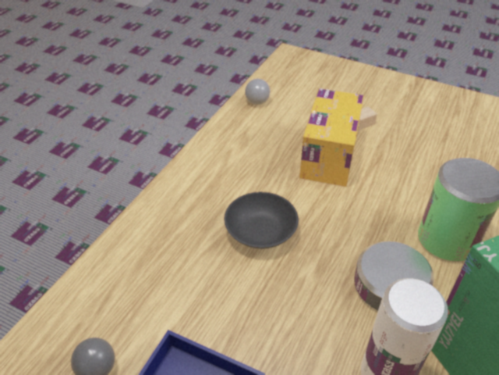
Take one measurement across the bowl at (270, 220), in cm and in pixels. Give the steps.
Actual size ≈ 9.3 cm
Edges: (224, 220), (298, 220)
Size in pixels = 298 - 224 = 74 px
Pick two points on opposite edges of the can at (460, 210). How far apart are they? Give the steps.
Actual size ≈ 12.6 cm
Edges: (443, 259), (478, 160)
Size in pixels = √((478 - 443)² + (259 - 160)²) = 105 px
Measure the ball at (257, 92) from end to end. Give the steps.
Actual size ≈ 4.0 cm
Edges: (257, 79), (257, 104)
Size in pixels = 104 - 79 = 25 px
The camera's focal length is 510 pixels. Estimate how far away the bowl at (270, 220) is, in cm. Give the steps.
Depth = focal length · actual size / size in pixels = 510 · 9.3 / 74 = 64.1 cm
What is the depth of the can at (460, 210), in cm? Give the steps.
Depth = focal length · actual size / size in pixels = 510 · 12.6 / 105 = 61.2 cm
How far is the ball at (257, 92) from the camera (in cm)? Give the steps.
Depth = focal length · actual size / size in pixels = 510 · 4.0 / 25 = 81.6 cm
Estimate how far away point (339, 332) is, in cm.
55.7
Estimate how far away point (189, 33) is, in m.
2.29
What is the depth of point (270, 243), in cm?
64.0
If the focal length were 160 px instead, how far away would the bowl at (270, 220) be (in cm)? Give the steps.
Depth = focal length · actual size / size in pixels = 160 · 9.3 / 74 = 20.1 cm
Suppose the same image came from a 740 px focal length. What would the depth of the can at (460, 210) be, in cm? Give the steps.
Depth = focal length · actual size / size in pixels = 740 · 12.6 / 105 = 88.8 cm
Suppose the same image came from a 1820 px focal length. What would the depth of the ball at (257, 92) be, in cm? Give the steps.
Depth = focal length · actual size / size in pixels = 1820 · 4.0 / 25 = 291.2 cm
